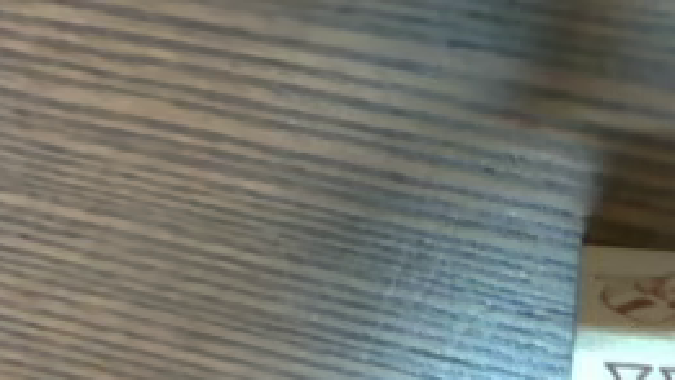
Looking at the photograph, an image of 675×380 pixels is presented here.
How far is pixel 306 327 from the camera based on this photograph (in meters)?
0.16

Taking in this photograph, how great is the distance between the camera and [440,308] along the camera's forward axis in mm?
147

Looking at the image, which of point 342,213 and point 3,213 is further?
point 3,213

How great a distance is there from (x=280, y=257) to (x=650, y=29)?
0.07 metres

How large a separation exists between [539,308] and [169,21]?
79 mm

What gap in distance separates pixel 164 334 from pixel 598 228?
0.279ft

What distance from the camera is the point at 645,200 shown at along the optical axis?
13.0 cm

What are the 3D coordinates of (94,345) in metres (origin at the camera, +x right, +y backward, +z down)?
(-0.047, -0.172, 0.031)

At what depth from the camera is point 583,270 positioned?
12.6cm

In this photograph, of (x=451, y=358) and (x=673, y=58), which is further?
(x=451, y=358)

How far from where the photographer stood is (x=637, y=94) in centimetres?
12.5

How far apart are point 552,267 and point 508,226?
0.01m

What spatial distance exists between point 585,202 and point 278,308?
59 millimetres

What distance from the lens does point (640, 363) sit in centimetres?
10.7

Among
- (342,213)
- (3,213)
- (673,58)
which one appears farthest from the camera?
(3,213)

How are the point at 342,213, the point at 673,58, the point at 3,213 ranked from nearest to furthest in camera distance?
the point at 673,58 < the point at 342,213 < the point at 3,213

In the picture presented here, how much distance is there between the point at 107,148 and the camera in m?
0.16

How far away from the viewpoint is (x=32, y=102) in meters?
0.16

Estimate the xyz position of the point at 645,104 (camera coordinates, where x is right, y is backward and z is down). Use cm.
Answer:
(4.8, -12.6, -1.3)

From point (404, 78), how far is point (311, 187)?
2.6 centimetres

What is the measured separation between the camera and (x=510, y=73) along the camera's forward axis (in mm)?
131

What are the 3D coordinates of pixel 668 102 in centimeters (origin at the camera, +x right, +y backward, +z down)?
(5.1, -12.4, -1.4)

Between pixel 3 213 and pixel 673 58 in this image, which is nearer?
pixel 673 58
